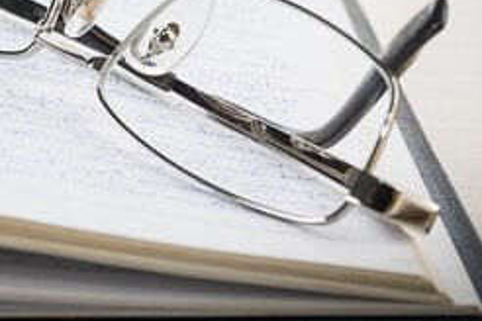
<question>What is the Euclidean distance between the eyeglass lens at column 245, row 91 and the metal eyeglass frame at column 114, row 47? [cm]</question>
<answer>Around 2.9 cm.</answer>
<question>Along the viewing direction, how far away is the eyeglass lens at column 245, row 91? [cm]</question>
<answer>Roughly 54.3 cm.</answer>
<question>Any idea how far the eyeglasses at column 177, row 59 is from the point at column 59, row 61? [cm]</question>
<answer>About 2.5 cm, straight-line.</answer>
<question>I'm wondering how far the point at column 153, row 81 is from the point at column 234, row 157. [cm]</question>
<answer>Around 2.9 cm.</answer>
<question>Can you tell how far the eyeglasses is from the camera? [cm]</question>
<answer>About 53.9 cm from the camera.</answer>
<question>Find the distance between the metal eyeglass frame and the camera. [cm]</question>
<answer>Approximately 54.3 cm.</answer>
